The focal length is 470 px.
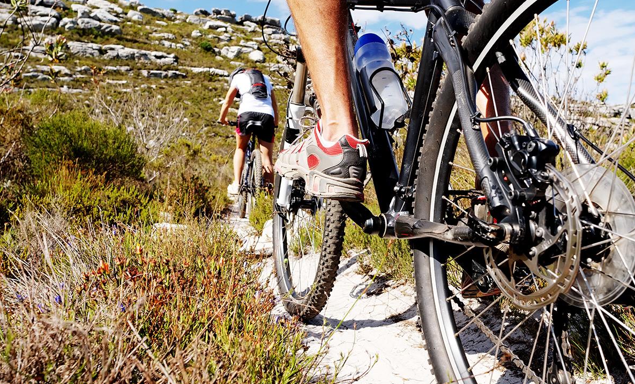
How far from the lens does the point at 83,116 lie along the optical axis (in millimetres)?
5523

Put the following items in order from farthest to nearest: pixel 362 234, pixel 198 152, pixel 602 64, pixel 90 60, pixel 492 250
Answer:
pixel 90 60, pixel 198 152, pixel 602 64, pixel 362 234, pixel 492 250

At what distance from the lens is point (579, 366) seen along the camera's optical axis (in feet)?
5.53

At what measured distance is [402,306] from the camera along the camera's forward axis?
2.54 metres

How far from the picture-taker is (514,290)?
1194 millimetres

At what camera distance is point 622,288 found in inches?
38.9

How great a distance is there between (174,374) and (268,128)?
5416 millimetres

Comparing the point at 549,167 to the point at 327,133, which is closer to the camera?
the point at 549,167

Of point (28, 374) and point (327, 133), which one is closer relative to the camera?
point (28, 374)

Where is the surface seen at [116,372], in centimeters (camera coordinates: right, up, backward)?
(-46, -41, -111)

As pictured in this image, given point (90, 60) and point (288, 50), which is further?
point (90, 60)

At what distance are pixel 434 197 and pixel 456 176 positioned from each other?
1.99 m

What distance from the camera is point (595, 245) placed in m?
0.97

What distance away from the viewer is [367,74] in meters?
1.77

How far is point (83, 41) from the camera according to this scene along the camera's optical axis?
154ft

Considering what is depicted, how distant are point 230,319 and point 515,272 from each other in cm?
94

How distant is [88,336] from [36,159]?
4.32m

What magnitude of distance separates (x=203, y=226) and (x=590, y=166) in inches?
103

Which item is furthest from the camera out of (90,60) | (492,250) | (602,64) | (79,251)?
(90,60)

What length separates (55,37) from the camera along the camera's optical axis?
16.5 feet

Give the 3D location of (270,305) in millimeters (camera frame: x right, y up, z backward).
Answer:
(-179, -449, -1886)

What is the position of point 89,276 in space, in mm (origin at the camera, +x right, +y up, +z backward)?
(-925, -348, -2000)

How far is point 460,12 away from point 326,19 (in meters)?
0.41
